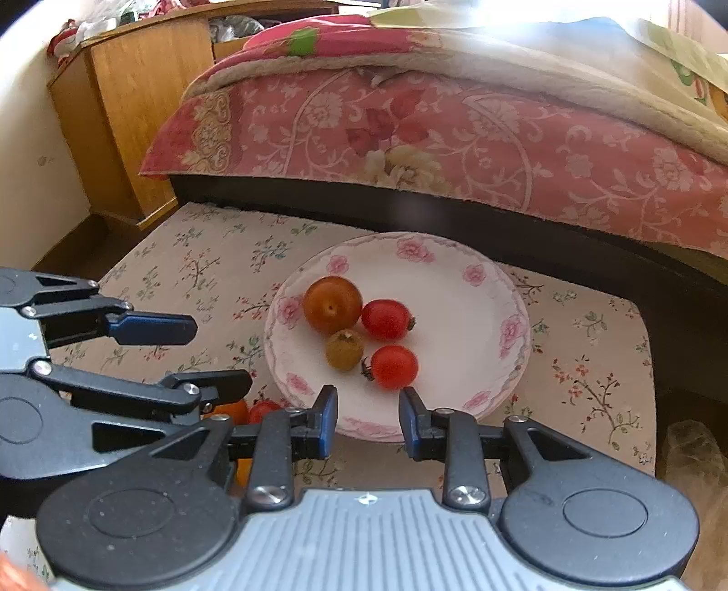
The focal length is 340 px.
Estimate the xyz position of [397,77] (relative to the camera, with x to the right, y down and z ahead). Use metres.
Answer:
(0.027, -0.213, 0.249)

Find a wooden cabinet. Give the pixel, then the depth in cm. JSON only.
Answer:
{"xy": [122, 105], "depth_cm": 50.6}

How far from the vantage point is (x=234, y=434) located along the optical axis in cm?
8.5

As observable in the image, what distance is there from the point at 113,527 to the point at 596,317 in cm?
31.6

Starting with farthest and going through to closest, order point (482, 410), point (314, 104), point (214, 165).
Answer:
point (214, 165) > point (314, 104) > point (482, 410)

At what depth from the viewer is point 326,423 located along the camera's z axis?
103mm

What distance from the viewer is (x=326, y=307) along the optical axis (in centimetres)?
22.5

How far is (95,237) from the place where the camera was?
88.9 cm

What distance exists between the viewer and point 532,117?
21.1 cm

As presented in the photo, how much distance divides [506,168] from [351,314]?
6.88 inches

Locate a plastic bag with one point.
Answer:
(696, 454)

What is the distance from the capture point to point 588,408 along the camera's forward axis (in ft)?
0.63

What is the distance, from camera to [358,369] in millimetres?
228

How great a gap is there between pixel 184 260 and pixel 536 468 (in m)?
0.38

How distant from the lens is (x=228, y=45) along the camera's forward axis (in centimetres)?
66.1

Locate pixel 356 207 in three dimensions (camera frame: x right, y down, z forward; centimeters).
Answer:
(-1.1, -10.9, 33.3)

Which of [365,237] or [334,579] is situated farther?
[365,237]

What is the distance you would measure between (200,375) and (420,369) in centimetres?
14.1

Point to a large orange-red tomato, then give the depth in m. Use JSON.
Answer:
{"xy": [331, 304], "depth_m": 0.225}
